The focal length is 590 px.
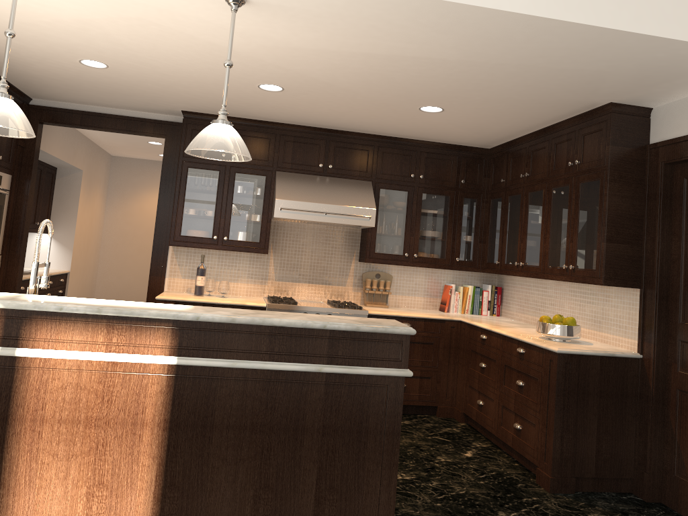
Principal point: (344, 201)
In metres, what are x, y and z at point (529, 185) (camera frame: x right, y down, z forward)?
(1.61, -0.14, 5.14)

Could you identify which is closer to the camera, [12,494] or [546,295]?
[12,494]

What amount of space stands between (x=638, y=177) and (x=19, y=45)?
429 cm

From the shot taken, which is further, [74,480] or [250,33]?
[250,33]

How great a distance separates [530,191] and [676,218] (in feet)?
4.44

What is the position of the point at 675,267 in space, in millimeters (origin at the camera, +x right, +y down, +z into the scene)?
(2159, 428, 3862)

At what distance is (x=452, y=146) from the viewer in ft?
19.5

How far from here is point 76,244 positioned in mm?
7542

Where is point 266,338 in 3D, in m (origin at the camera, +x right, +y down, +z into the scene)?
(-0.33, 0.59, 2.55)

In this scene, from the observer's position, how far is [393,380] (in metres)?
2.63

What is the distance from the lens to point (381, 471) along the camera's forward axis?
2593mm

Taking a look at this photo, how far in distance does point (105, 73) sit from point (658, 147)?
399cm

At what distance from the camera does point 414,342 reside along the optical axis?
544 cm

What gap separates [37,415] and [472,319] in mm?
3903

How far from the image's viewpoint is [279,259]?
586 cm

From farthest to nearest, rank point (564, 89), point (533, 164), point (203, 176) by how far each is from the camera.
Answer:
point (203, 176)
point (533, 164)
point (564, 89)

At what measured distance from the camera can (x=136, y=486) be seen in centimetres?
242

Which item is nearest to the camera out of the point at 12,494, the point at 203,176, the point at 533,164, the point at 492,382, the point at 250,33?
the point at 12,494

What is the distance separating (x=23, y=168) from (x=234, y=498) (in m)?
4.22

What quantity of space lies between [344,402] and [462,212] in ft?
11.9

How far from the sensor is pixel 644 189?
409 centimetres

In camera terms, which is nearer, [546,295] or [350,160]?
[546,295]

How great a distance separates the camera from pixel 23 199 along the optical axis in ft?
18.0
